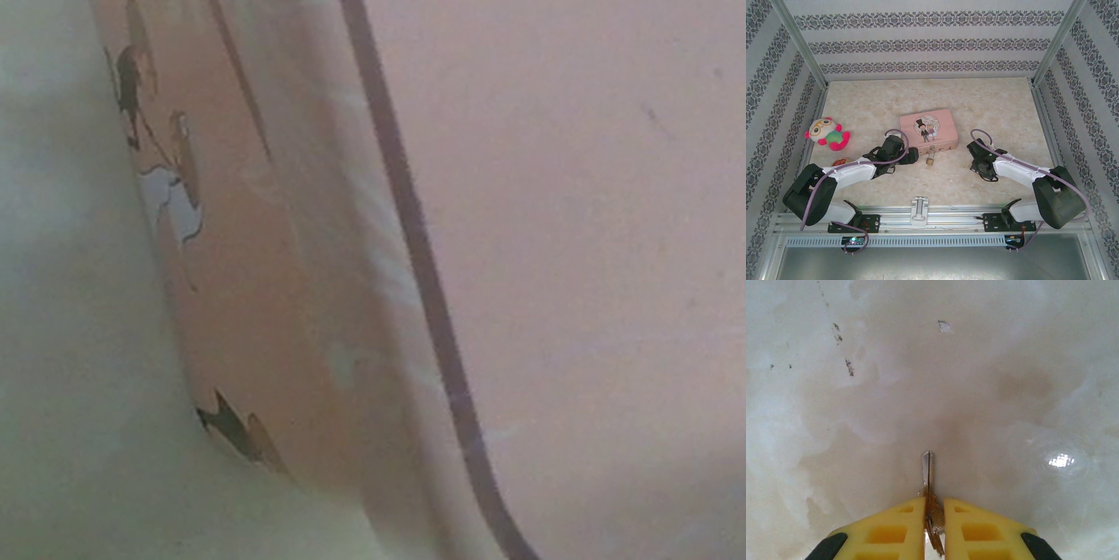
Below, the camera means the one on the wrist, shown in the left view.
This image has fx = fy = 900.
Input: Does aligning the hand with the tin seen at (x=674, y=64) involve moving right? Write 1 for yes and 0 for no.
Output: 1
